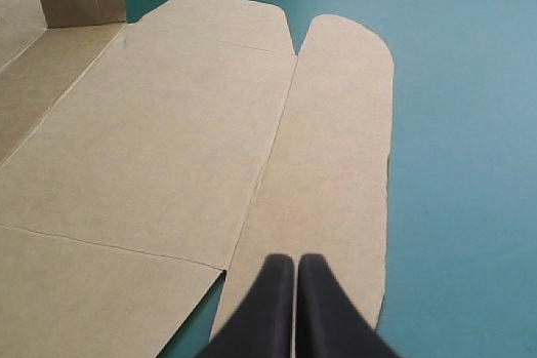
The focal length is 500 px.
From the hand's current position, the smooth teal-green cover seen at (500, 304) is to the right.
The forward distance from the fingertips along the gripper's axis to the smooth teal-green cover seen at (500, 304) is 15.4 cm.
